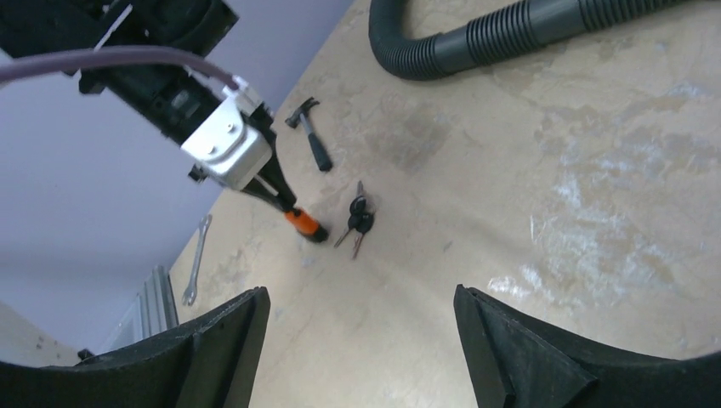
Operator: Horizontal alignment with the black hose seen at x=531, y=23 requires moving which way, left or right?
Robot: right
Operator: Forward gap along the tool axis between gripper tips and the key seen at x=364, y=227 (centimeters)? Leave out the unit.
Robot: 20.3
Operator: The black hose seen at x=531, y=23 — how far ahead of the fingertips along the approach axis (centimeters)? Leave out the unit.
Robot: 26.5
